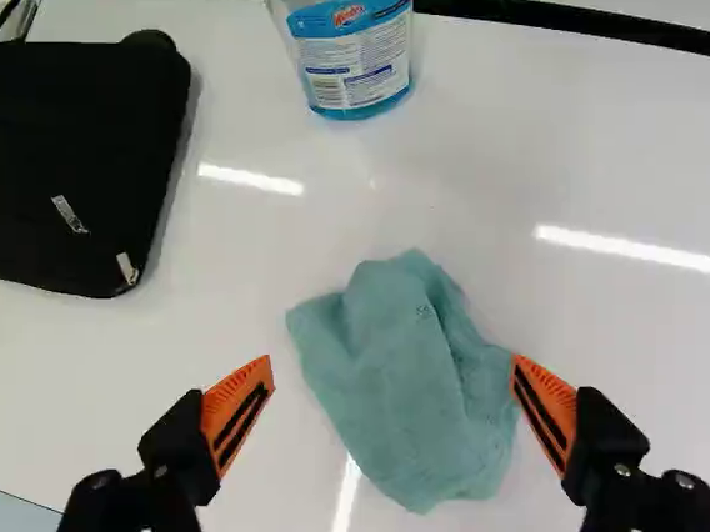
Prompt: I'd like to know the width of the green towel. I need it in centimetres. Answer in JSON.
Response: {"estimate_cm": 14.8}

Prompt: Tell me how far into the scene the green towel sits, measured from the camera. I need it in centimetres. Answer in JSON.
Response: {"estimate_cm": 23.5}

